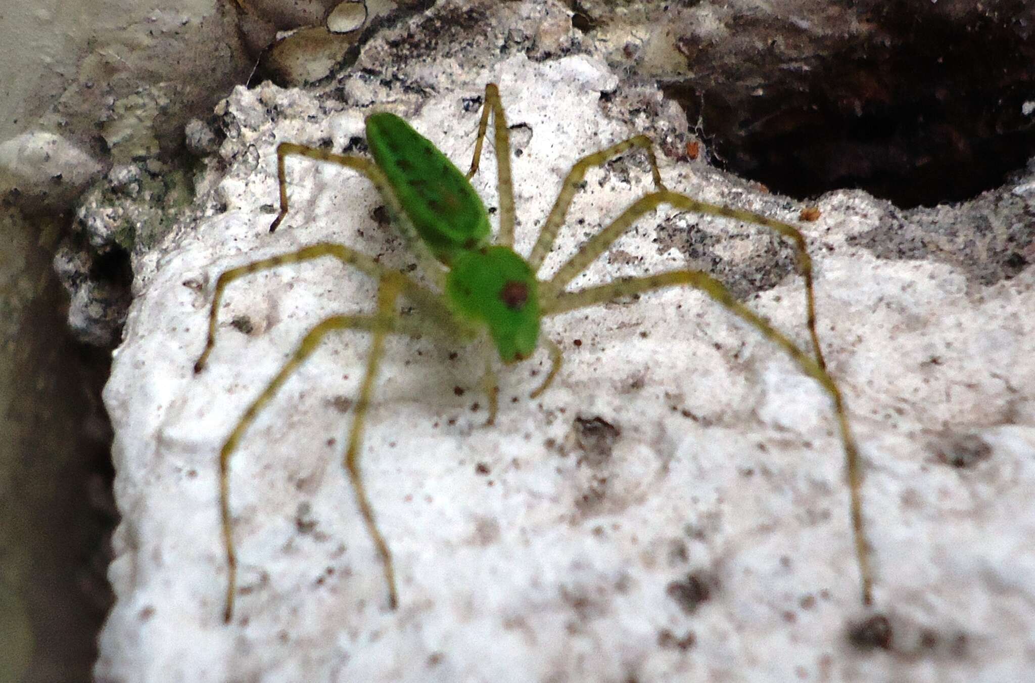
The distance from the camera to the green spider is 4 cm.
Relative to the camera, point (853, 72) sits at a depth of 5 cm.
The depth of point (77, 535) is 5 cm.
